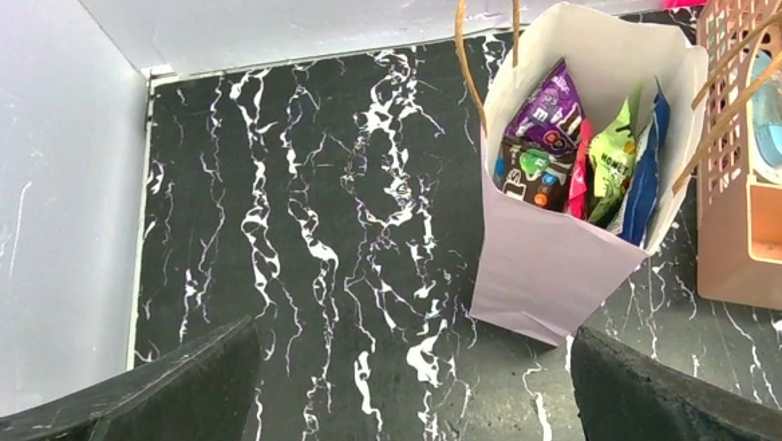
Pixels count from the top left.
Prompt: Does the purple packet at column 549, row 119 lie closer than 60 cm to the tips of the claw?
Response: yes

Prompt: The gripper tips — how far from the green packet at column 611, row 146 (cm)?
Response: 25.2 cm

